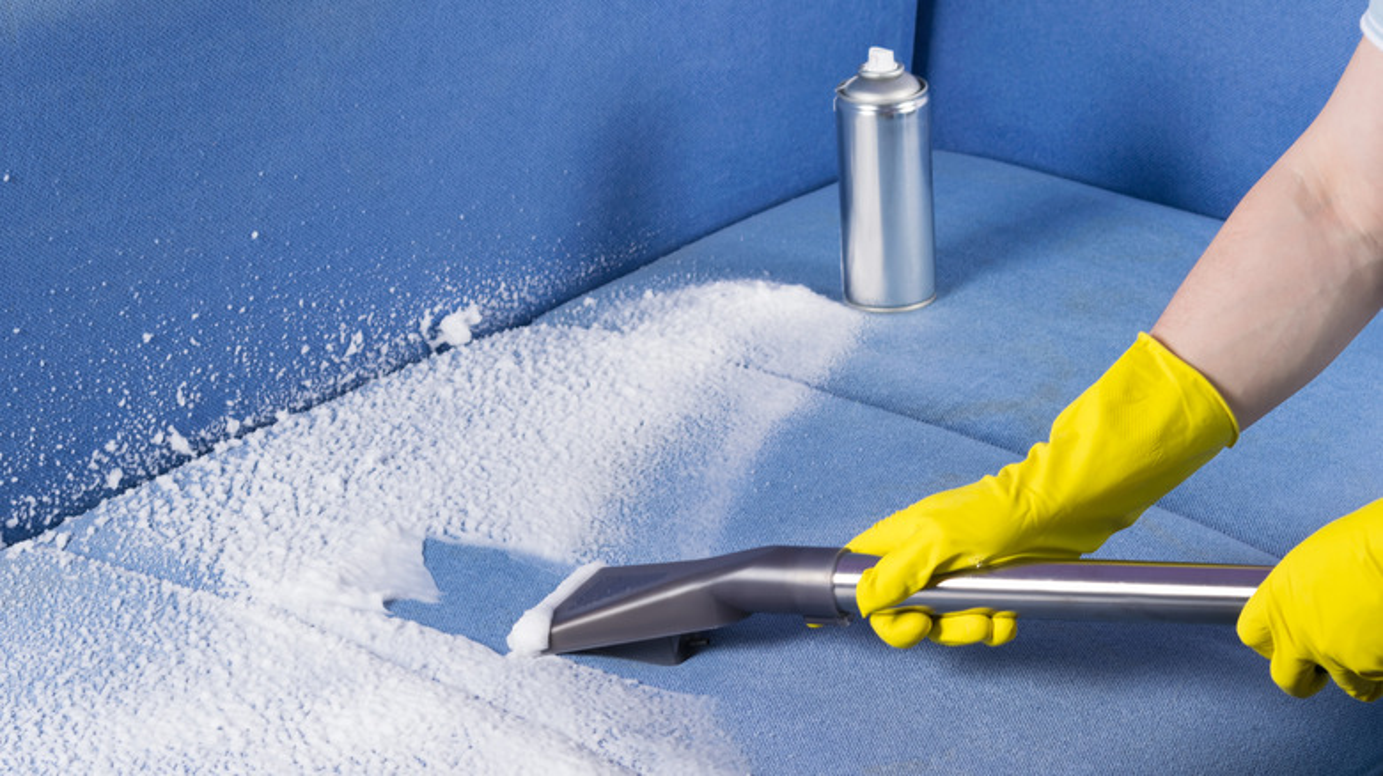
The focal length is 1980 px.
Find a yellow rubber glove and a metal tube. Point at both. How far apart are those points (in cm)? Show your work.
Yellow rubber glove: pixel (1050, 495), depth: about 112.7 cm
Metal tube: pixel (1077, 589), depth: about 107.8 cm
Difference in the image plane: about 4.9 cm
Depth difference = 112.7 - 107.8 = 4.9 cm
Distance = sqrt(difference in the image plane^2 + depth difference^2) = sqrt(4.9^2 + 4.9^2) = 6.9 cm
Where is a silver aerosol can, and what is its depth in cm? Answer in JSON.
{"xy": [885, 186], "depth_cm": 151.9}
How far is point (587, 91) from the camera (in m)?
1.552
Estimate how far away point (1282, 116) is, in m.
1.620
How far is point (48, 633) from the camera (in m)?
1.171
